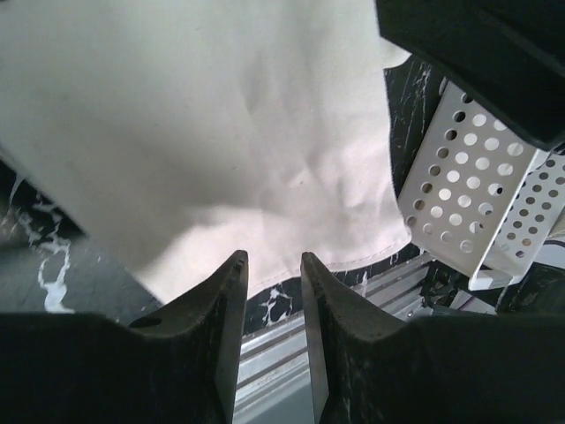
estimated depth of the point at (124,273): 16.5 centimeters.
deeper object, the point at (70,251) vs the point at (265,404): The point at (265,404).
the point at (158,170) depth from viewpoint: 13.7 centimeters.
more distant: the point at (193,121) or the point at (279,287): The point at (279,287).
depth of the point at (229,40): 12.9 centimeters.
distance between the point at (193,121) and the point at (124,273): 8.1 centimeters.
